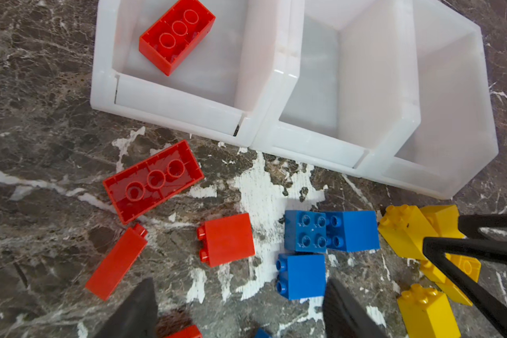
### If a printer prints this photo starting from its bottom edge, which of the small red square plastic brick seen at [180, 30] or the red lego seen at [225, 235] gets printed first?
The red lego

### Suppose the small red square plastic brick seen at [180, 30] was the goal and the gripper had been traveling to the right as the camera sees it. Has it overshot or stopped short?
Overshot

### If the camera image were mistakenly flipped horizontally, would the small red square plastic brick seen at [180, 30] appear to the left or right of the gripper?
Right

